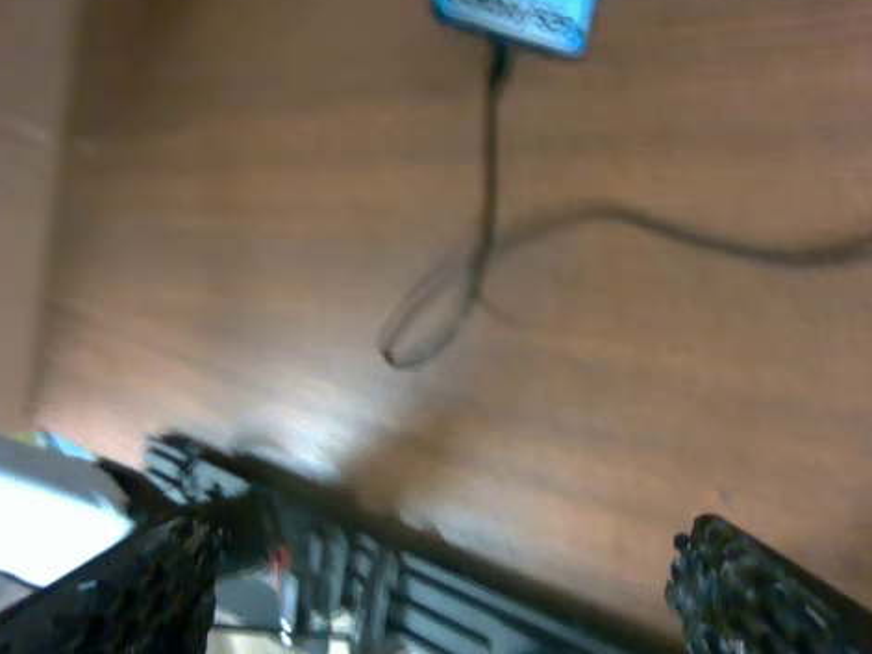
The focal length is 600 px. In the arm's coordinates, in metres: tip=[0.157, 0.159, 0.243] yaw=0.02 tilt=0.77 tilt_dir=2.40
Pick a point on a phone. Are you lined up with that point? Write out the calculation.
Phone: pixel (530, 15)
Going straight down, the gripper lands at: (747, 419)
Error right in the picture ≈ -0.090 m
Error up in the picture ≈ 0.214 m
Picture right, in the arm's axes = (cos(yaw), sin(yaw)) = (cos(0.02), sin(0.02)) = (1.000, 0.020)
Picture up, in the arm's axes = (-sin(yaw), cos(yaw)) = (-0.020, 1.000)
Move = error right × picture right + error up × picture up = -0.090 × (1.000, 0.020) + 0.214 × (-0.020, 1.000) = (-0.094, 0.212) m
New position = tip + move = (0.157, 0.159) + (-0.094, 0.212) = (0.063, 0.371) m
Distance to move = √((-0.094)² + 0.212²) = 0.232 m
Lined up (within 0.02 m)? 0.232 ≥ 0.02, so no
